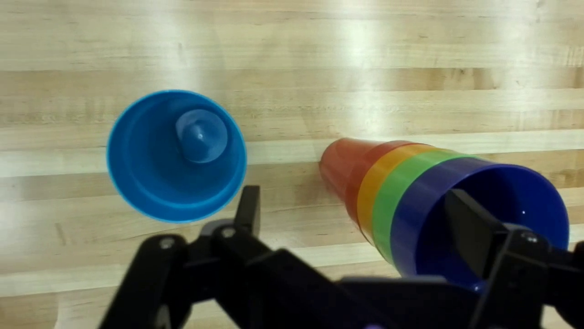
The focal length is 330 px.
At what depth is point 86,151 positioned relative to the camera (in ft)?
1.146

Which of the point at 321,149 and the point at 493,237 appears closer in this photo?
the point at 493,237

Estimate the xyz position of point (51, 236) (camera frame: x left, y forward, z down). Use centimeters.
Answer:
(25.8, 35.9, 7.7)

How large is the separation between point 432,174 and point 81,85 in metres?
0.339

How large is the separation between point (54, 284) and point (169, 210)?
24.3 centimetres

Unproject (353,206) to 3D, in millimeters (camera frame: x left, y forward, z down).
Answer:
(-45, 249, 31)

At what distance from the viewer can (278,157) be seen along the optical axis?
38.3 cm

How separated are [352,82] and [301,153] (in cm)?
9.9

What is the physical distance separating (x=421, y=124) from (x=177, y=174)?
0.930ft

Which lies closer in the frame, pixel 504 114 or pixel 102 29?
pixel 102 29

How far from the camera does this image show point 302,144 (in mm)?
384

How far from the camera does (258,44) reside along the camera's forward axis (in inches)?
14.07

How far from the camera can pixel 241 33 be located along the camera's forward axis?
13.89 inches

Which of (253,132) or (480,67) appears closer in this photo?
(253,132)

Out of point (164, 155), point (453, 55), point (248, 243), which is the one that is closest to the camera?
point (248, 243)

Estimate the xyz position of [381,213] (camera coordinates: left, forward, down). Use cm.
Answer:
(-5.4, 20.3, 3.0)

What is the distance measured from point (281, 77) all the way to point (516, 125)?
30.5cm

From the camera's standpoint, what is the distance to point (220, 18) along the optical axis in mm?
348

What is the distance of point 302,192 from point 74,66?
0.887ft

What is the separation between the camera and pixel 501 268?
91mm

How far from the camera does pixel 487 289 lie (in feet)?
0.270

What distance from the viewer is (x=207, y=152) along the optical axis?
0.364 metres

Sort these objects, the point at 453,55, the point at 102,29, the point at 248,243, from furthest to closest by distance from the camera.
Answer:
the point at 453,55 > the point at 102,29 > the point at 248,243
